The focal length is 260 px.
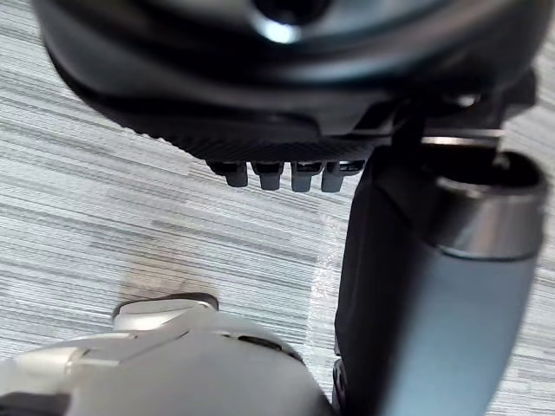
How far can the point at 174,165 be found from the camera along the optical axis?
544 mm

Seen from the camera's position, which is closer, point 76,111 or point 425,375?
point 425,375

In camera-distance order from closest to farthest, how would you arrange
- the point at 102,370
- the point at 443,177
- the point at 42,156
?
the point at 443,177, the point at 102,370, the point at 42,156

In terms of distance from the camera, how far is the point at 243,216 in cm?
56.4

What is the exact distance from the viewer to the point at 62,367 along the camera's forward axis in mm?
92

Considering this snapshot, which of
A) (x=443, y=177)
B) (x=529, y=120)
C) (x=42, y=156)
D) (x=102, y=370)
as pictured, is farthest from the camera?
(x=529, y=120)

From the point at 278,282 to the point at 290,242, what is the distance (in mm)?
93

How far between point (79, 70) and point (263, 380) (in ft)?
0.27

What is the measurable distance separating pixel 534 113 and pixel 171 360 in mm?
1236

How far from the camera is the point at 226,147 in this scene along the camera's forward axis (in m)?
0.06

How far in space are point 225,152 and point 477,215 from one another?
0.06 metres

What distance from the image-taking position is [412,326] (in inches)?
1.54

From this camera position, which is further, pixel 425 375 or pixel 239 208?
pixel 239 208

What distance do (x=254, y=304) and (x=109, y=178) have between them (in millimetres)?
384

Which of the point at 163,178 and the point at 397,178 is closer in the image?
the point at 397,178

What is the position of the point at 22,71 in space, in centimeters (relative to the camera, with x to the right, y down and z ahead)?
(-52.1, -29.5, 49.2)

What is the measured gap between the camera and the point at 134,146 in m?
0.53

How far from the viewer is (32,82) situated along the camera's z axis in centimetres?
49.5

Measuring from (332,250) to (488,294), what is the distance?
576 mm

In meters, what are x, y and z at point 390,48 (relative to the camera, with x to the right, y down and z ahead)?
(0.016, -0.026, 0.039)

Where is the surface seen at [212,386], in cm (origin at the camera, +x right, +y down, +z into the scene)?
(-2.2, 4.9, 7.7)

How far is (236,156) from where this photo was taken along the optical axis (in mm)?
68

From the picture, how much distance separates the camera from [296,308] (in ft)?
1.85
